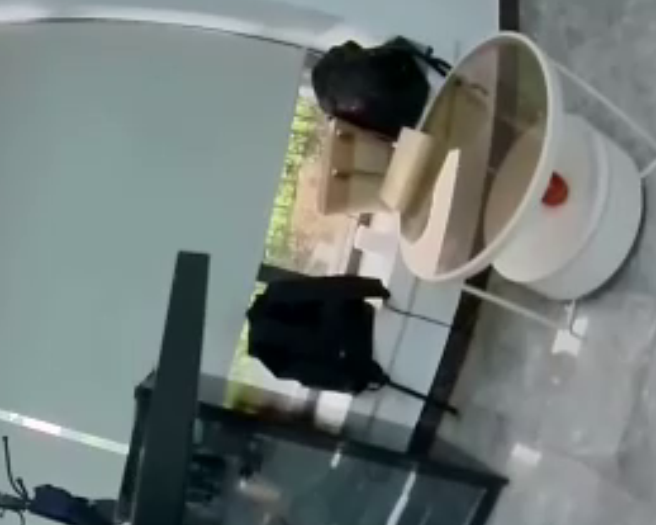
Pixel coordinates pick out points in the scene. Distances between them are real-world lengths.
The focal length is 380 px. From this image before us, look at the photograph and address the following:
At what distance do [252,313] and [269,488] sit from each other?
519mm

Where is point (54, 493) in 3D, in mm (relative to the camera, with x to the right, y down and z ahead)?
(-701, 612, 712)

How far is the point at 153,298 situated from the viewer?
1.25 meters

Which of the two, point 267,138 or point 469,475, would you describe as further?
point 267,138

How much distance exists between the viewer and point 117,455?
116.4cm

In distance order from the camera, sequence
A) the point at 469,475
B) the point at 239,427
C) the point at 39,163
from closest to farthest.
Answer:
the point at 239,427 → the point at 469,475 → the point at 39,163

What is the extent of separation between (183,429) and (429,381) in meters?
1.31

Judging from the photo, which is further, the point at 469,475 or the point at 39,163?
the point at 39,163

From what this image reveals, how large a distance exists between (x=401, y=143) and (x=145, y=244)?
33.98 inches

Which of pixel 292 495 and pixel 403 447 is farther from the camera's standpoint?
pixel 403 447

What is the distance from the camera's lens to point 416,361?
1296 mm

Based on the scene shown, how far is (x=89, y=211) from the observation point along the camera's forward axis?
120.1cm

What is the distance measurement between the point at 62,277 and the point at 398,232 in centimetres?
112.9

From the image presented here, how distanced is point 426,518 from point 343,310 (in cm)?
62.9

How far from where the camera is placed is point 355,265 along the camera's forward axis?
5.115 ft

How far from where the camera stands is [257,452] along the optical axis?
2.704 ft

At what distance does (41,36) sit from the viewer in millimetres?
1201

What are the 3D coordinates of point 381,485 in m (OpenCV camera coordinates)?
(0.169, 0.530, 0.898)

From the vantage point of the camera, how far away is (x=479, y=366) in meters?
1.28

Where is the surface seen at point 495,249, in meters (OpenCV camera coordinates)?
(0.303, -0.031, 0.758)

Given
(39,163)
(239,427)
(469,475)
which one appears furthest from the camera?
(39,163)

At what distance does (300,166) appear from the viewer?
1.56 metres

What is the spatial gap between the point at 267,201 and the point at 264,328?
474 mm
